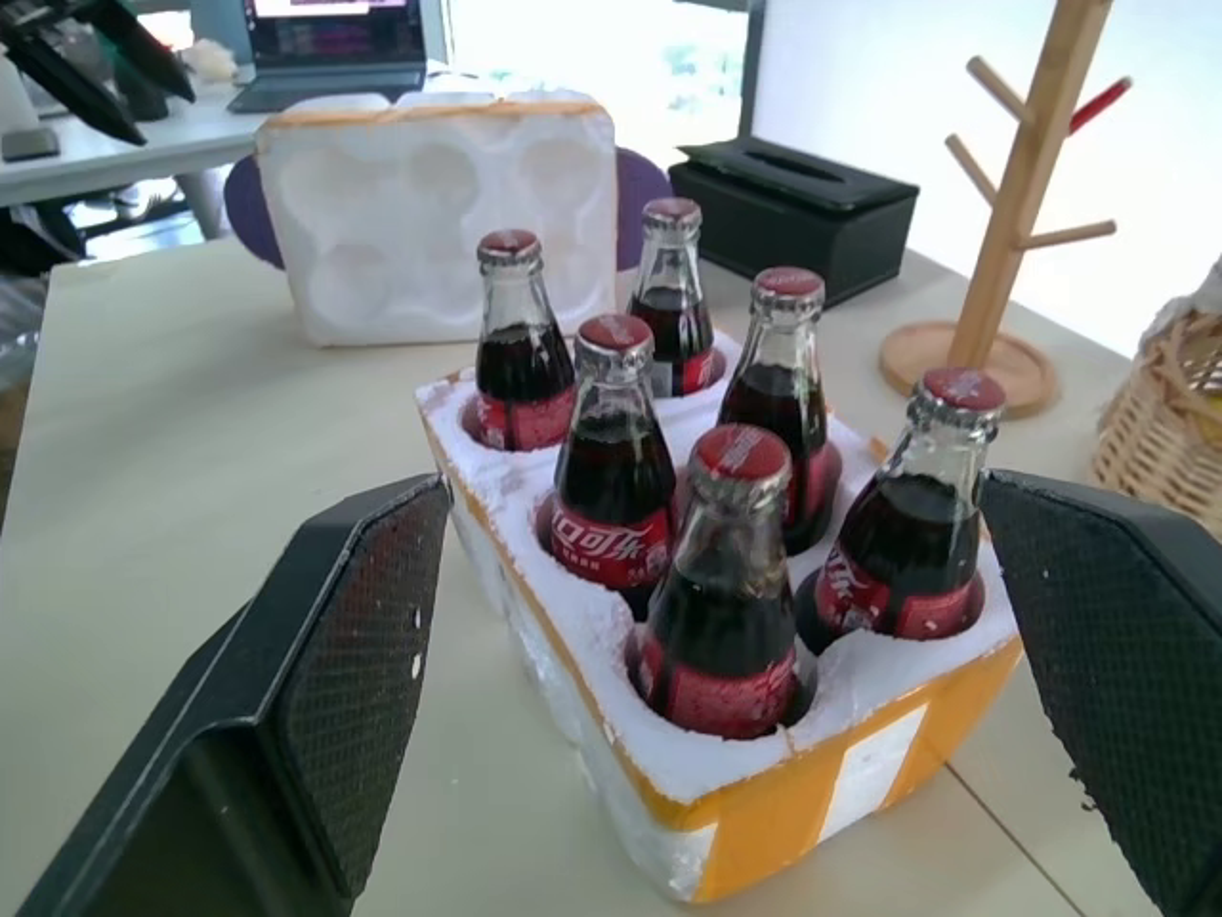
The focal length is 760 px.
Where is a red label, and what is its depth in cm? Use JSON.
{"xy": [732, 707], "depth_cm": 22.7}
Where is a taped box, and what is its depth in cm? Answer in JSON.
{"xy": [715, 812], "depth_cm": 21.6}
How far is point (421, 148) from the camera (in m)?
0.52
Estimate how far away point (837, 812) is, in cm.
27.0
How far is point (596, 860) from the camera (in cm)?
29.5
